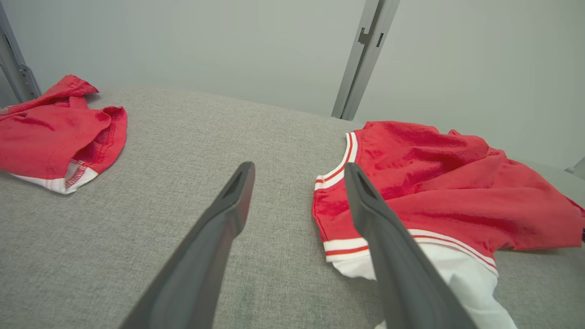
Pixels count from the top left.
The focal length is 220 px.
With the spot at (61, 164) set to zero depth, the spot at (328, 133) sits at 16 centimetres.
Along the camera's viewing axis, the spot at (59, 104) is 28 centimetres out.
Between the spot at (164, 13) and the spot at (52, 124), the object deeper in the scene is the spot at (164, 13).
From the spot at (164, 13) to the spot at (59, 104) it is 41 centimetres.
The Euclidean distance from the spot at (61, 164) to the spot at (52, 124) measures 11 centimetres.
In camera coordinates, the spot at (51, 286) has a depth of 13 centimetres.
